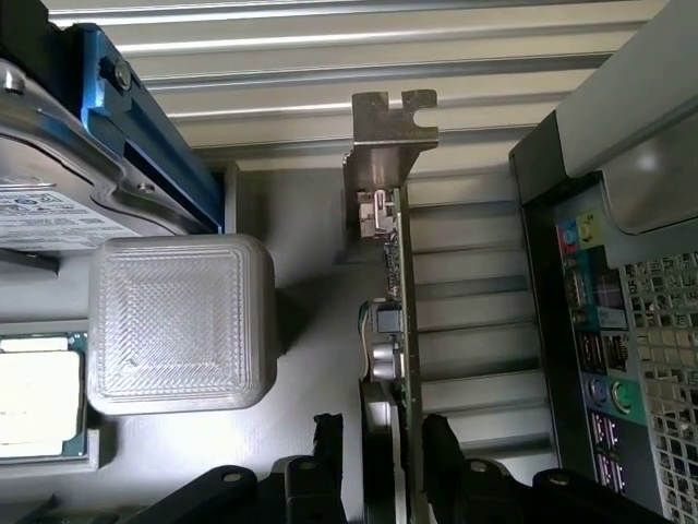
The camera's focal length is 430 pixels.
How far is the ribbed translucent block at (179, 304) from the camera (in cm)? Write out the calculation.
Actual span: about 2.7 cm
Edge pixels: (177, 237), (184, 410)
Apparent span = sqrt((184 - 177)^2 + (410 - 237)^2) = 173 px
Depth = focal length * actual span / apparent span = 430 * 2.7 / 173 = 6.7 cm
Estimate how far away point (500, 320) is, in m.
0.217
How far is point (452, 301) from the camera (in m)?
0.218
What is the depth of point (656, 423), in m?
0.154
